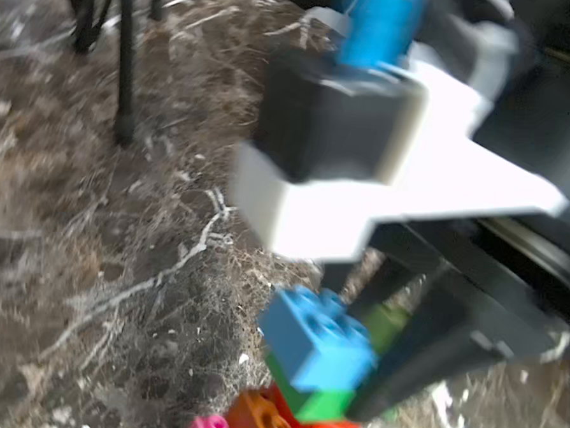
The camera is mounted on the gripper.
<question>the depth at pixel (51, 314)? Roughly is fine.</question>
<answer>26 cm</answer>
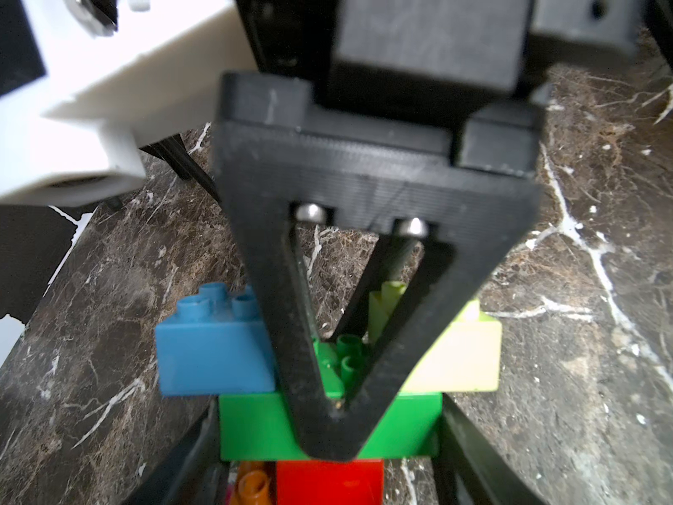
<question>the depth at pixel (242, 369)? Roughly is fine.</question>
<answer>8 cm</answer>
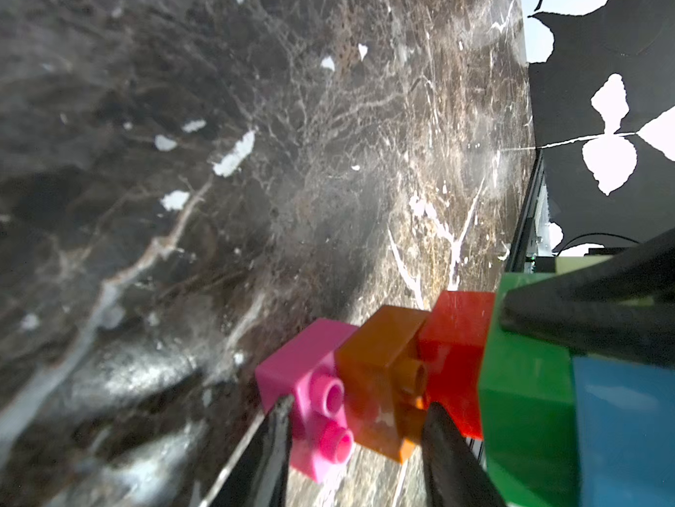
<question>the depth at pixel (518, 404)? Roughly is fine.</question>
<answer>7 cm</answer>
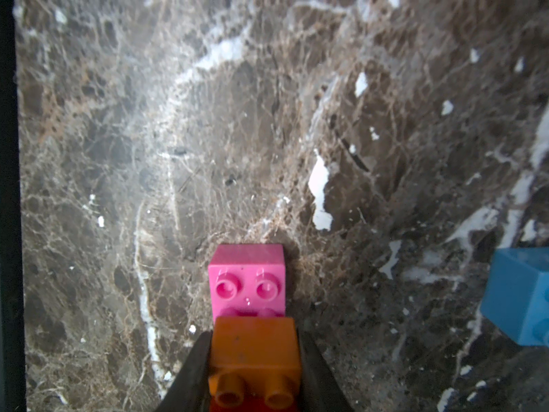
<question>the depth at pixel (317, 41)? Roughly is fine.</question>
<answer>9 cm</answer>
